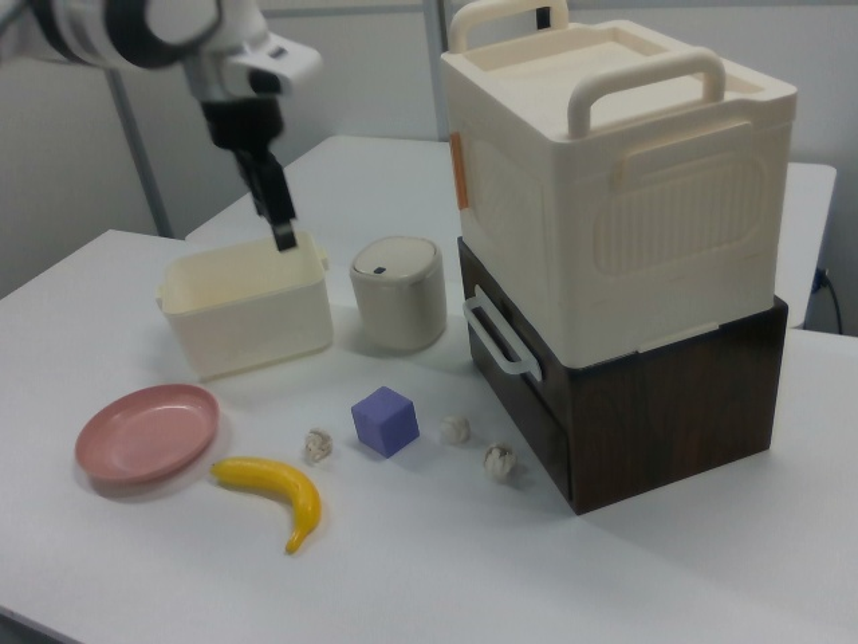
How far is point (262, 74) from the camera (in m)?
0.737
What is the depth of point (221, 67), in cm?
74.0
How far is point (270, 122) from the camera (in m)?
0.798
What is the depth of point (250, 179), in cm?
82.5
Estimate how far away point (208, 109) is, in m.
0.780
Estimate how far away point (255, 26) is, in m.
0.747
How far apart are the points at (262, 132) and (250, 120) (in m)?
0.018
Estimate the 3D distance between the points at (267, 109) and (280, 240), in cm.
13.3
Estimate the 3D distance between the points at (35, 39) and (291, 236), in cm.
28.8
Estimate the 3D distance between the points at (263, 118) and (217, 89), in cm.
5.4
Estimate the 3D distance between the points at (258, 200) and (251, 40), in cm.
15.7
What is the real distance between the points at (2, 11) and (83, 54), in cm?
7.1
